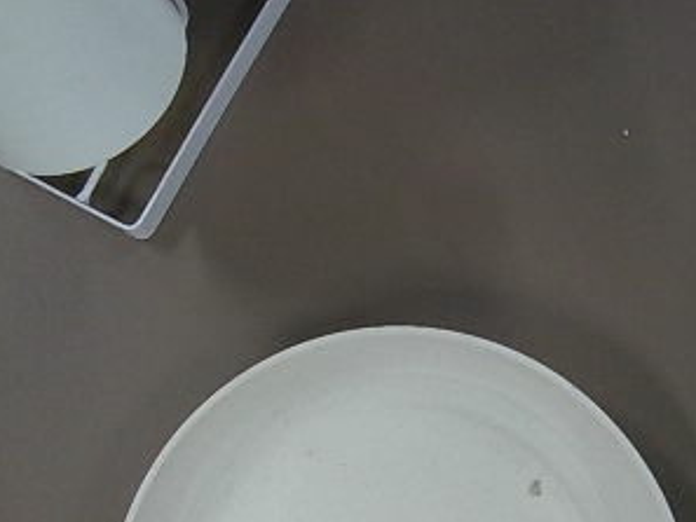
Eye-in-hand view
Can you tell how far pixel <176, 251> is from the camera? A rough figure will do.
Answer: Around 43 centimetres.
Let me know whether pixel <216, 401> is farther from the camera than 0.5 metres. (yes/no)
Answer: No
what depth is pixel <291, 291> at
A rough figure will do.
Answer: Around 42 centimetres.
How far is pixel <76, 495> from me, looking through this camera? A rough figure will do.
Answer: I'd say 41 centimetres.
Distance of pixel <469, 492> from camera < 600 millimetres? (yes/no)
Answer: Yes
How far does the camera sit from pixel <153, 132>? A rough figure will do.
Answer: I'd estimate 44 centimetres.
